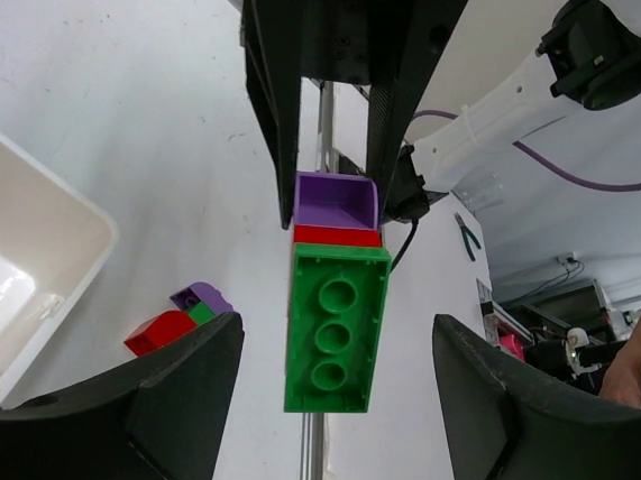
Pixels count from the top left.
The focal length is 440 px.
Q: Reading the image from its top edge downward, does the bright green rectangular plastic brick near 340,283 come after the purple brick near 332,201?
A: yes
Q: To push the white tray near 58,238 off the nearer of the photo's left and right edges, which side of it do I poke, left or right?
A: right
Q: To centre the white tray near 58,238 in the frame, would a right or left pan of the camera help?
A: left
